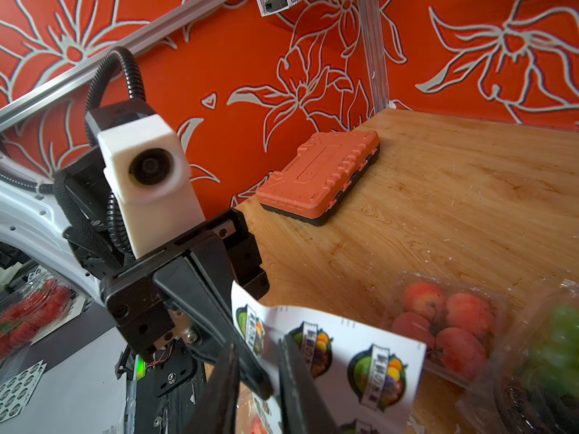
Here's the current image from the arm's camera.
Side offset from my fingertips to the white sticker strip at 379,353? right 4.2 cm
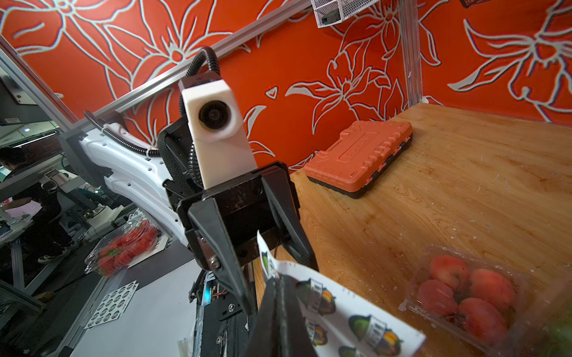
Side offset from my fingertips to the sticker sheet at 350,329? right 3.3 cm
